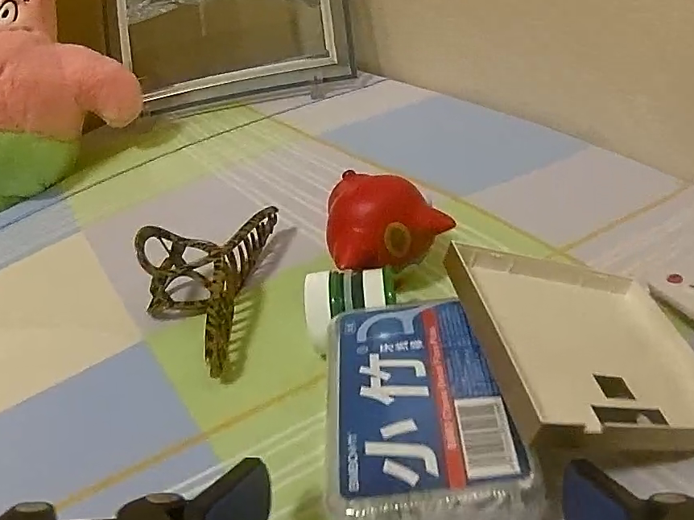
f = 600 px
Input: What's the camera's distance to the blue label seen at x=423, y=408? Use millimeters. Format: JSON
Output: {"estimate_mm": 164}
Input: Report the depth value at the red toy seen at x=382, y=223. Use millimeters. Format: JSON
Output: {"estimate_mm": 237}
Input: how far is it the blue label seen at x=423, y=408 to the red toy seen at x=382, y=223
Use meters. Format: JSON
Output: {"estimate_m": 0.10}
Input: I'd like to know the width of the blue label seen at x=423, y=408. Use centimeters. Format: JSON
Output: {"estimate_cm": 4}
